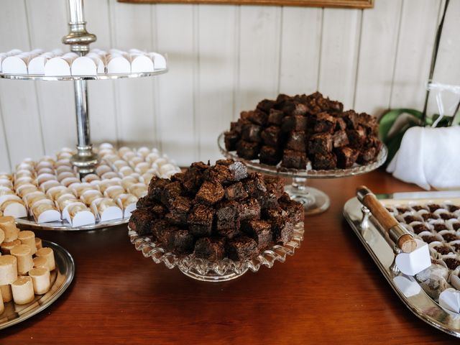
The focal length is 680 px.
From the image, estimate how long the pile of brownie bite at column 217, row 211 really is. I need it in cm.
I'd say 23.7 cm.
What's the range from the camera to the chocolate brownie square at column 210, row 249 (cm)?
It's 90.6 cm away.
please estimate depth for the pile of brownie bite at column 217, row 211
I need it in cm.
93.0 cm from the camera.
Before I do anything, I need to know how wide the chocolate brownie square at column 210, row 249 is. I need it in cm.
That'd be about 4.0 cm.
